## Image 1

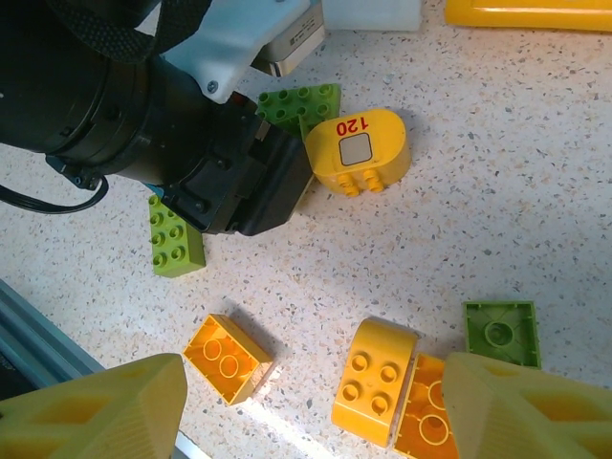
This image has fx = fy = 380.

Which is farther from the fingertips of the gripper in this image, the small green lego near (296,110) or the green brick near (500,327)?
The small green lego.

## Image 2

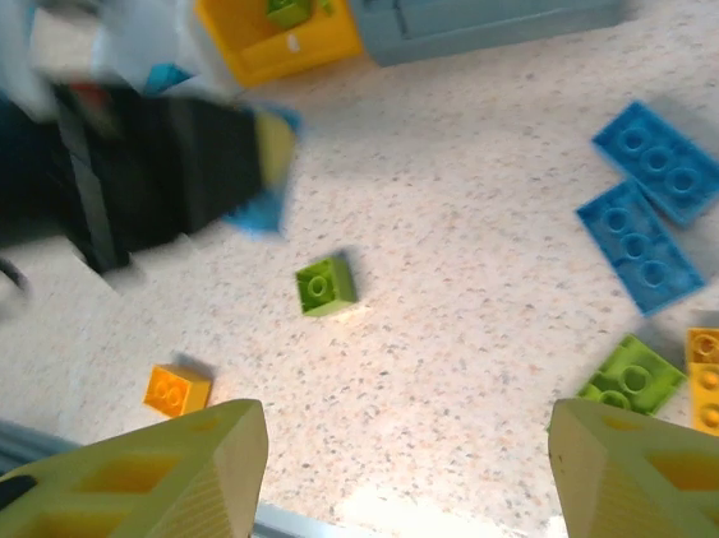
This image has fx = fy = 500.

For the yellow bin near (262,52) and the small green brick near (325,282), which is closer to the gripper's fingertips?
The small green brick.

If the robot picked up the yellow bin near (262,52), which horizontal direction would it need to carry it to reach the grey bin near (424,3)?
Right.

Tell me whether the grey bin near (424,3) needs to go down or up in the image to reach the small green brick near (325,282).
Down.

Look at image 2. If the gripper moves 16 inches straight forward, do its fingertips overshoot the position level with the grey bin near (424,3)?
Yes.

